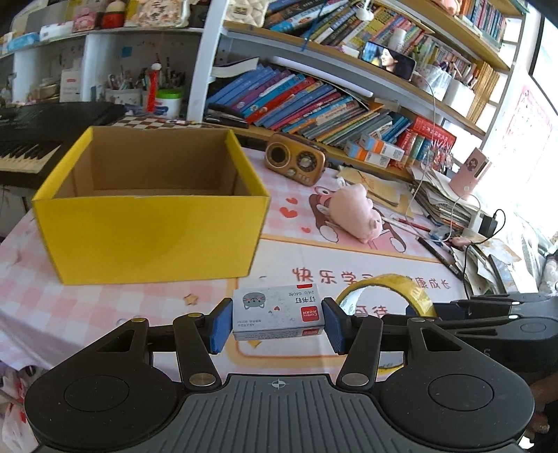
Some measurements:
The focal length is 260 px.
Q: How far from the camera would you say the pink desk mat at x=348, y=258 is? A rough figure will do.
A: 42 centimetres
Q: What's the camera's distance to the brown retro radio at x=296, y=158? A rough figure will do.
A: 55 centimetres
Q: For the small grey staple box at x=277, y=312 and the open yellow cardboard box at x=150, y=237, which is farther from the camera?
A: the open yellow cardboard box
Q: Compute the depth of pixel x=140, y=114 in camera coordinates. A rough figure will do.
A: 64 centimetres
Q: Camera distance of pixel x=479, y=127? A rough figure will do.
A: 65 centimetres
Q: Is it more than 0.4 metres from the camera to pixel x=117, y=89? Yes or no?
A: yes
